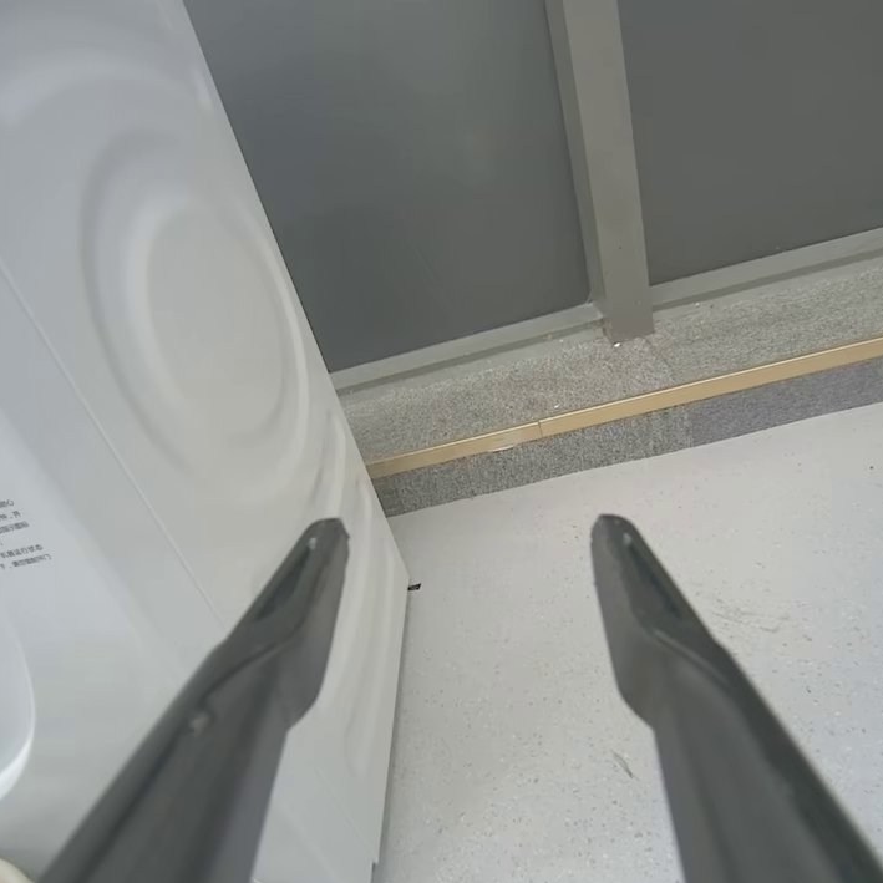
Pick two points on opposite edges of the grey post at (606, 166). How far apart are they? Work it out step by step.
Actual size ≈ 9.8 cm
Opposite edges: (573, 171), (635, 162)
Apparent size = √((635 - 573)² + (171 - 162)²) = 63 px
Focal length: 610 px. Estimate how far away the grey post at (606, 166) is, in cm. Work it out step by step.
Depth = focal length × actual size / apparent size = 610 × 9.8 / 63 = 94.9 cm
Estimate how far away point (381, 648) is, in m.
0.698
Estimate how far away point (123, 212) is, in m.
0.388
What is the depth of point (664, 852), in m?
0.495
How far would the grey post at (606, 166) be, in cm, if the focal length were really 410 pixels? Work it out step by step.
Depth = focal length × actual size / apparent size = 410 × 9.8 / 63 = 63.8 cm
